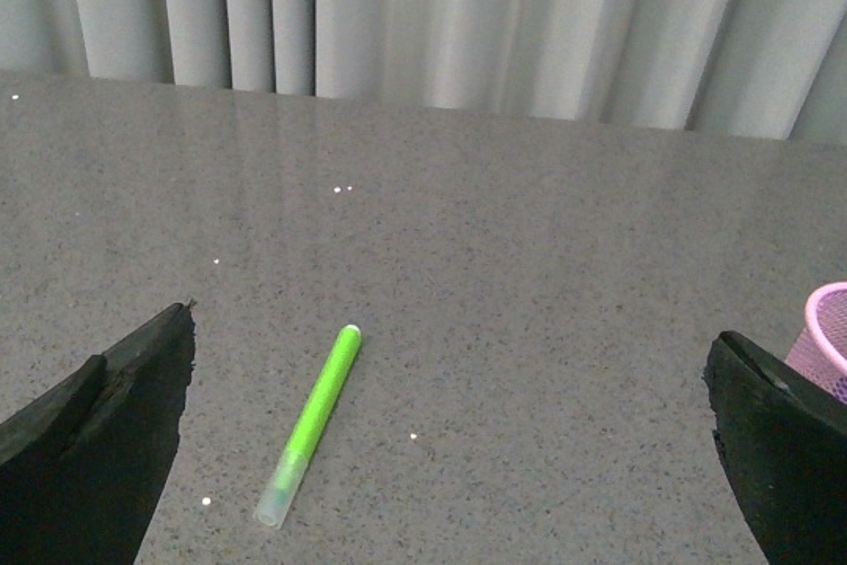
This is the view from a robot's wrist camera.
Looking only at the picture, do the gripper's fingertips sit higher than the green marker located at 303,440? Yes.
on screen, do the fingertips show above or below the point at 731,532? In the photo, the fingertips are above the point at 731,532.
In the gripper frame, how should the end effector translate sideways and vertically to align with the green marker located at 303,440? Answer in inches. Shift 2.2 inches left and 8.3 inches down.
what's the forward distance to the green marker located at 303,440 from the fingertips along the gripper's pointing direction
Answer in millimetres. It's 149 millimetres.
